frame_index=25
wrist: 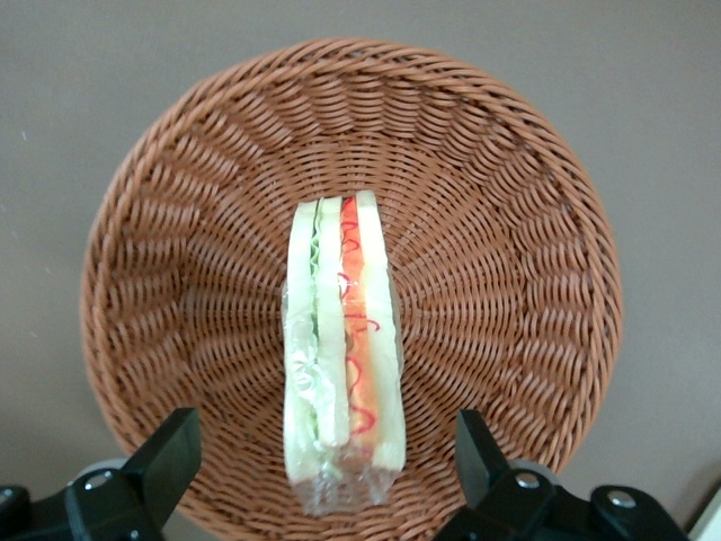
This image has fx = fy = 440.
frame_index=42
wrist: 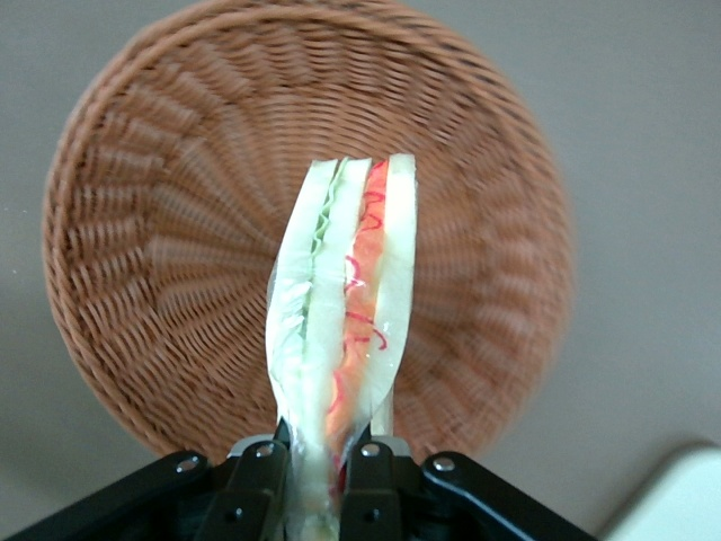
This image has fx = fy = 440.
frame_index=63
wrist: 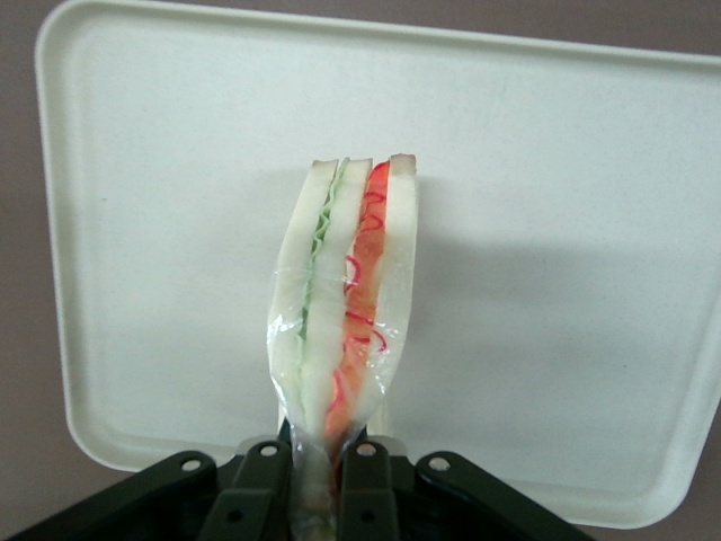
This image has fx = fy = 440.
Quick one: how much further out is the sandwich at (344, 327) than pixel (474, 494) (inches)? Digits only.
1.4
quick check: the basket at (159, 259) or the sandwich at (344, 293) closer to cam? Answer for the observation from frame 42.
sandwich
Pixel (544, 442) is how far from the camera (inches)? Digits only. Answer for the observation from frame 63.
10.4
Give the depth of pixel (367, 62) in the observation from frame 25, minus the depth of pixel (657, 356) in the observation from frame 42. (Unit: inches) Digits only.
-3.3
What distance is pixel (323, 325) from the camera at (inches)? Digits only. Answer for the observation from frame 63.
5.3
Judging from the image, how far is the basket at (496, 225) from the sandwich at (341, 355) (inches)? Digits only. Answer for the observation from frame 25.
5.8
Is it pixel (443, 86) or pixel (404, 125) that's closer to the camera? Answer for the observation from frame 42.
pixel (443, 86)
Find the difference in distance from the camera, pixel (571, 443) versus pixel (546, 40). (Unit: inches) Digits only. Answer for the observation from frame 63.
2.1
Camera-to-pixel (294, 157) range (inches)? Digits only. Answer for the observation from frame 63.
9.1
